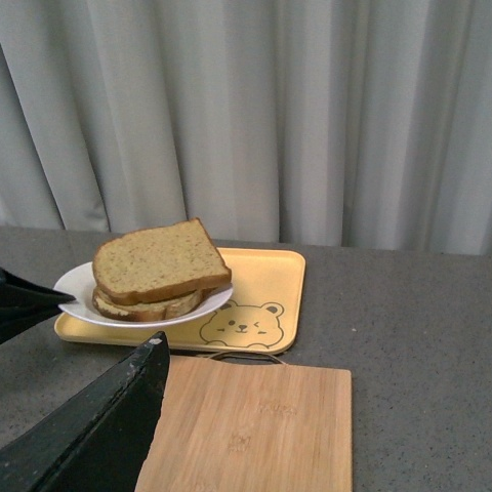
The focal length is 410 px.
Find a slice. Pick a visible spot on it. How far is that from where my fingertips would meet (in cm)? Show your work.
Where the fingertips would meet: at (326, 342), depth: about 10.0 cm
Slice: at (158, 263), depth: about 48.0 cm
Forward = object depth - fingertip depth = 48.0 - 10.0 = 38.0 cm
Right of the fingertips: about -16.8 cm
Down from the fingertips: about -0.7 cm
Straight-line distance = sqrt(forward^2 + right^2 + down^2) = sqrt(38.0^2 + (-16.8)^2 + (-0.7)^2) = 41.6 cm
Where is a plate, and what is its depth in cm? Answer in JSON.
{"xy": [76, 282], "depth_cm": 49.3}
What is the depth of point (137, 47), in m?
0.561
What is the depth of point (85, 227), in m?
0.751
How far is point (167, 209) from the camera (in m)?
0.706
